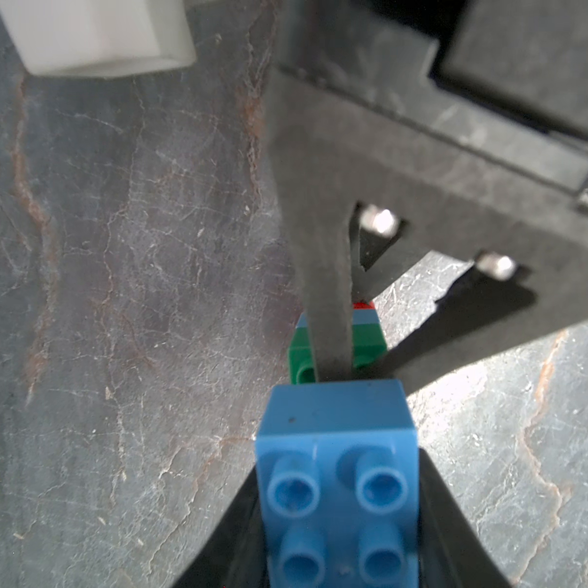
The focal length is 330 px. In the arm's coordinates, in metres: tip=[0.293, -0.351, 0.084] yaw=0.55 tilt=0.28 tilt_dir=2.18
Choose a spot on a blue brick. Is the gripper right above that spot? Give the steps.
Blue brick: at (335, 448)
Spot straight below the gripper: (339, 472)
Offset right in the picture ≈ -0.001 m
Offset up in the picture ≈ 0.024 m
Picture right, in the arm's axes = (cos(yaw), sin(yaw)) = (cos(0.55), sin(0.55)) = (0.853, 0.523)
Picture up, in the arm's axes = (-sin(yaw), cos(yaw)) = (-0.523, 0.853)
Move = offset right · picture right + offset up · picture up = -0.001 · (0.853, 0.523) + 0.024 · (-0.523, 0.853) = (-0.013, 0.020) m
Target = tip + move = (0.293, -0.351) + (-0.013, 0.020) = (0.280, -0.331) m
Distance to move = √((-0.013)² + 0.020²) = 0.024 m
Lined up (within 0.02 m)? 0.024 ≥ 0.02, so no
